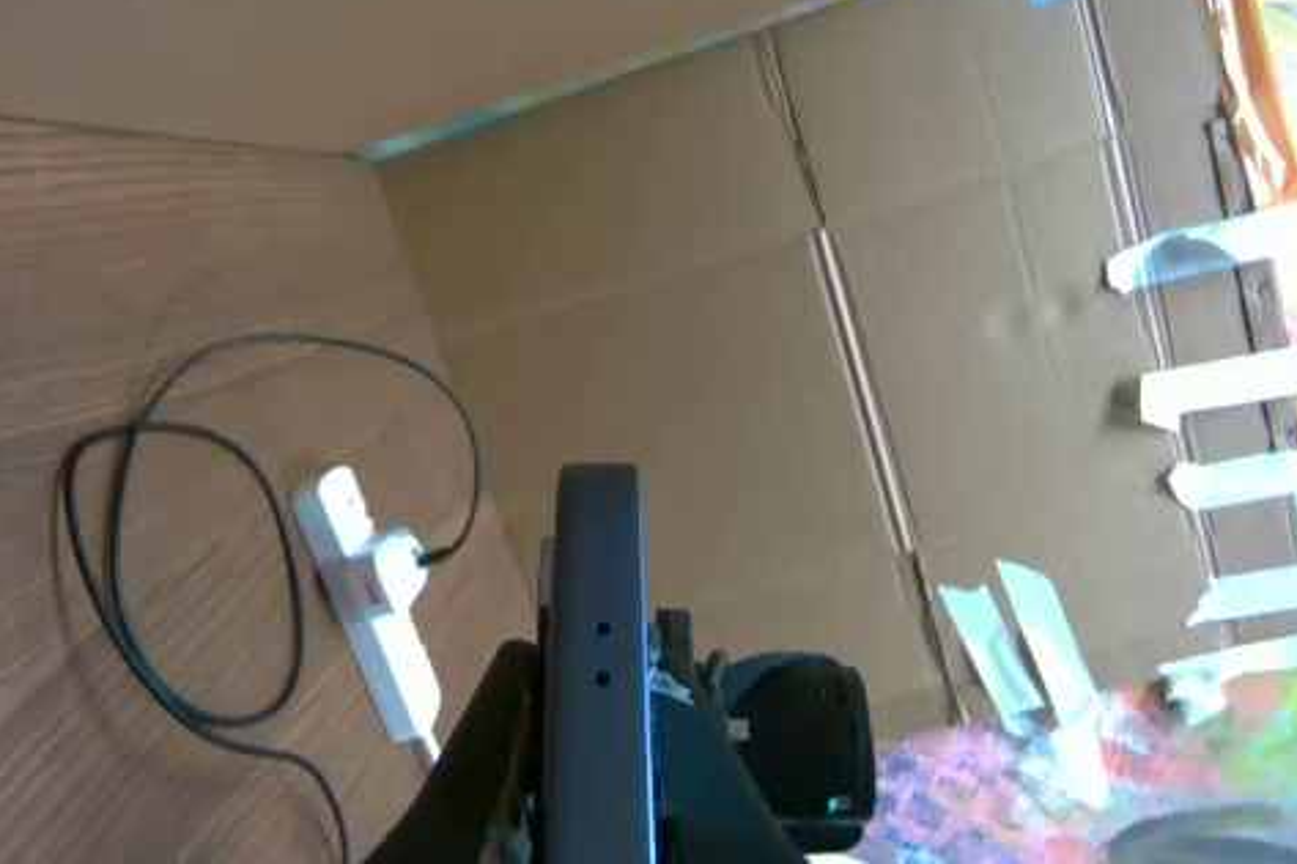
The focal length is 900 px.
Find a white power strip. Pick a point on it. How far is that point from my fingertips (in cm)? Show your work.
Where the fingertips would meet: pixel (598, 687), depth ≈ 9.5 cm
White power strip: pixel (371, 574), depth ≈ 61.5 cm
Forward = object depth - fingertip depth = 61.5 - 9.5 = 52.0 cm
Right of the fingertips ≈ -16.2 cm
Down from the fingertips ≈ 10.6 cm
Distance = sqrt(forward^2 + right^2 + down^2) = sqrt(52.0^2 + (-16.2)^2 + 10.6^2) = 55.5 cm
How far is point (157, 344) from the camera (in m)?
0.533
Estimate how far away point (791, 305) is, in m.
0.961
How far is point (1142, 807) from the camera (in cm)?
104.4
